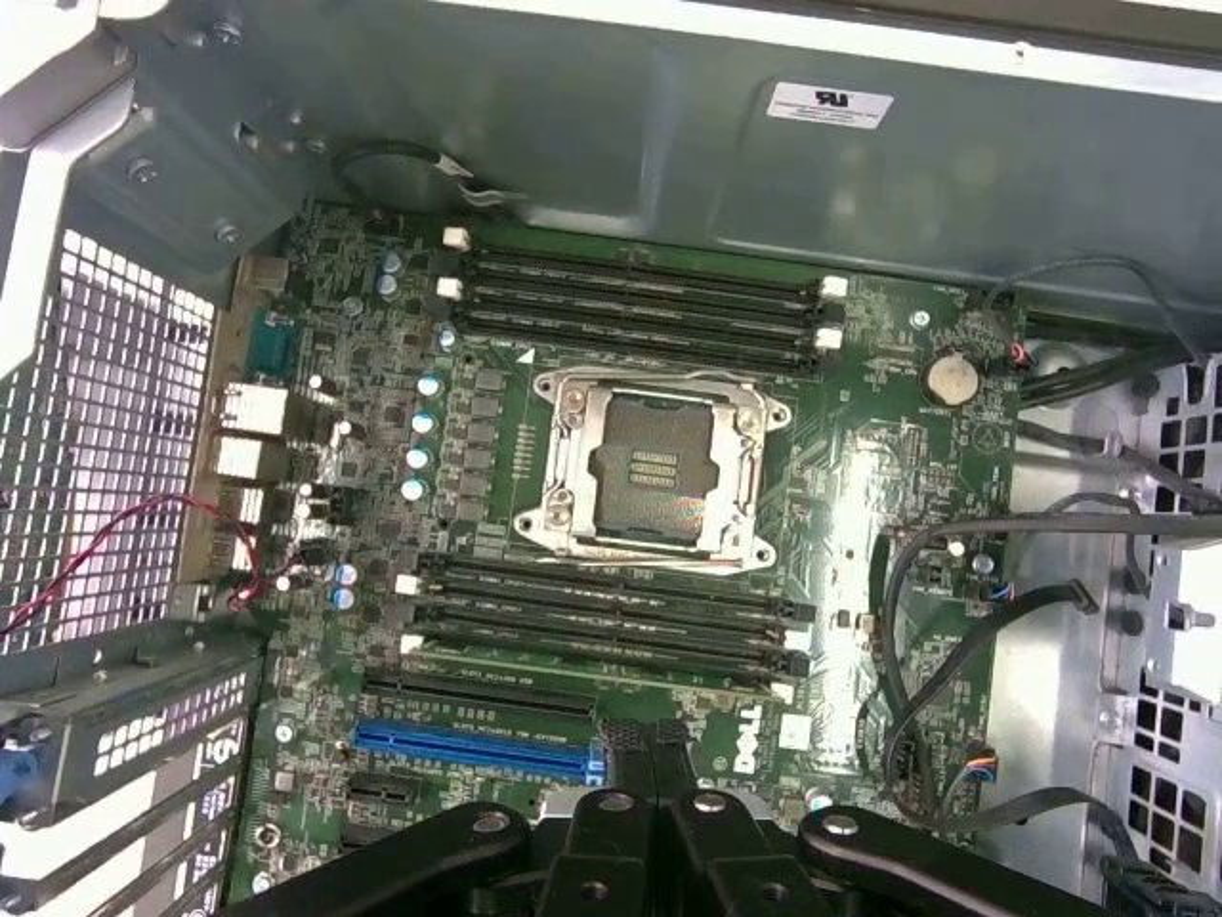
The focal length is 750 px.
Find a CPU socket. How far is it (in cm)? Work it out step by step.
Pixel: (655, 457)
Opposite edges: (548, 460), (761, 478)
Apparent span = √((761 - 548)² + (478 - 460)²) = 214 px
Actual span ≈ 8.5 cm
Depth = focal length · actual span / apparent span = 750 · 8.5 / 214 = 29.8 cm
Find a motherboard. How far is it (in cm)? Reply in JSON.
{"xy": [587, 495], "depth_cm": 29.3}
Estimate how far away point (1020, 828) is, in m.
0.303
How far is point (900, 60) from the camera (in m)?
0.160
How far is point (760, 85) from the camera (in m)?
0.193
